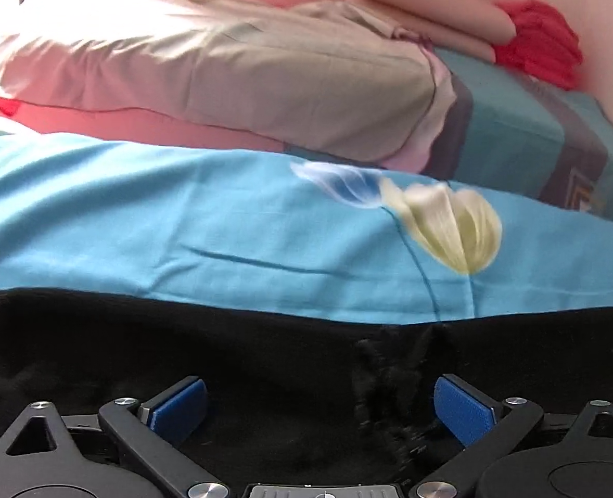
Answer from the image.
How far away does the grey pillow at <203, 73> sit from the point where this was shot? (Unit: cm) Number only. 64.1
What's the depth to the blue flowered bedsheet at <151, 224>? (Unit: cm) Number only. 26.3
Distance to point <138, 183> exceeds distance to point <524, 368> by how much? (Unit: cm) Number only. 6.2
Which is farther out, point <133, 465> or the blue-grey folded quilt at <541, 141>? blue-grey folded quilt at <541, 141>
Estimate depth: point <180, 170>. (Unit: cm) Number only. 30.0
How far back from the lens is point <322, 469>? (Unit: cm) Number only. 16.7
